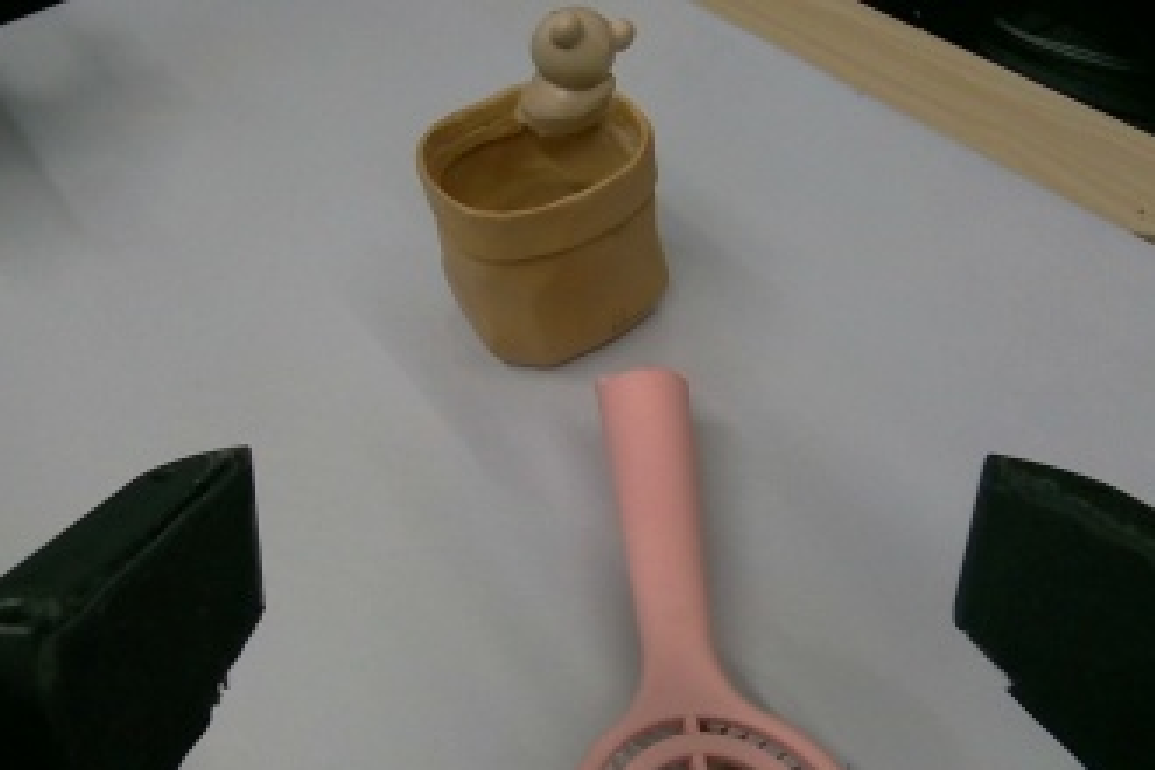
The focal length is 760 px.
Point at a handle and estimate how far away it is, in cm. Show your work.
Location: (642, 393)
Endpoints: (641, 373), (680, 696)
Span in the image = sqrt((680 - 641)**2 + (696 - 373)**2) = 325 px
True span ~ 9.6 cm
Distance = focal length * true span / span in the image = 760 * 9.6 / 325 = 22.4 cm
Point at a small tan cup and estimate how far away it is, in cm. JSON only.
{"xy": [554, 218], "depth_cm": 23.3}
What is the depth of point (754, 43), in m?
0.389
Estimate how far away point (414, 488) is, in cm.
26.8
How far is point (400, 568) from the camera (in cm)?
25.2
